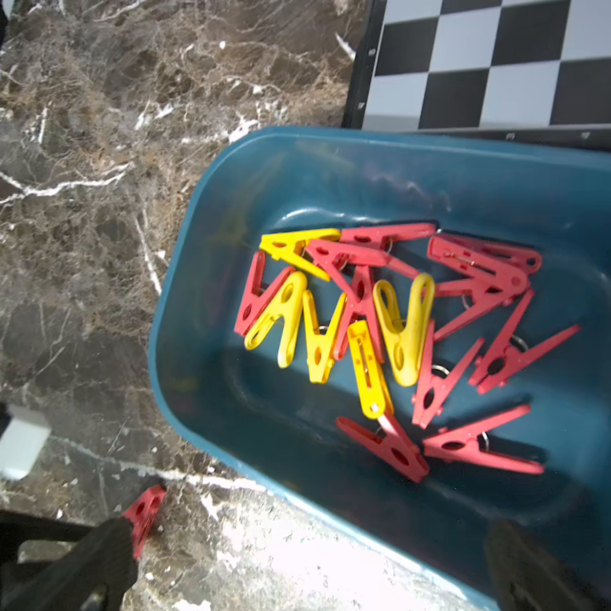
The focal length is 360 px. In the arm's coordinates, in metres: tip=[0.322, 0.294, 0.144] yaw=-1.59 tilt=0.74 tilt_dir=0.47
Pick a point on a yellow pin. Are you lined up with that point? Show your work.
Yellow pin: pixel (285, 305)
Spot straight below the gripper: (390, 463)
Offset right in the picture ≈ -0.063 m
Offset up in the picture ≈ 0.088 m
Picture right, in the arm's axes = (cos(yaw), sin(yaw)) = (cos(-1.59), sin(-1.59)) = (-0.019, -1.000)
Picture up, in the arm's axes = (-sin(yaw), cos(yaw)) = (1.000, -0.019)
Move = offset right · picture right + offset up · picture up = -0.063 · (-0.019, -1.000) + 0.088 · (1.000, -0.019) = (0.089, 0.061) m
Target = tip + move = (0.322, 0.294) + (0.089, 0.061) = (0.411, 0.355) m
Length of the move = √(0.089² + 0.061²) = 0.108 m
Lined up (within 0.02 m)? 0.108 ≥ 0.02, so no
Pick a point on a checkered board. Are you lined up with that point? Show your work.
Checkered board: pixel (509, 70)
Spot straight below the gripper: (390, 463)
Offset right in the picture ≈ 0.072 m
Offset up in the picture ≈ 0.190 m
Picture right, in the arm's axes = (cos(yaw), sin(yaw)) = (cos(-1.59), sin(-1.59)) = (-0.019, -1.000)
Picture up, in the arm's axes = (-sin(yaw), cos(yaw)) = (1.000, -0.019)
Move = offset right · picture right + offset up · picture up = 0.072 · (-0.019, -1.000) + 0.190 · (1.000, -0.019) = (0.189, -0.076) m
Target = tip + move = (0.322, 0.294) + (0.189, -0.076) = (0.511, 0.218) m
Length of the move = √(0.189² + (-0.076)²) = 0.204 m
Lined up (within 0.02 m)? 0.204 ≥ 0.02, so no
